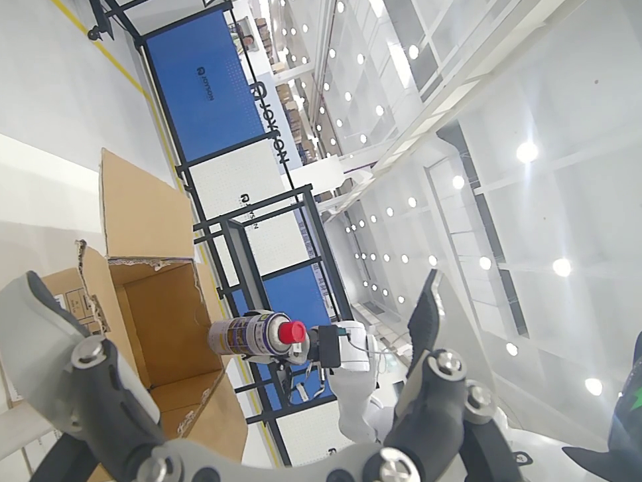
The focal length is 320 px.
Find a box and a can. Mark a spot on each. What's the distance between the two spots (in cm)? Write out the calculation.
Box: pixel (148, 297), depth ≈ 63.2 cm
Can: pixel (265, 333), depth ≈ 49.5 cm
Gap in the image plane ≈ 24.2 cm
Depth gap = 63.2 − 49.5 = 13.7 cm
Distance = √(gap in the image plane² + depth gap²) = √(24.2² + 13.7²) = 27.8 cm
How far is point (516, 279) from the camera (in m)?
4.65
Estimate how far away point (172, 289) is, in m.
0.63
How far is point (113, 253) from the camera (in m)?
0.34
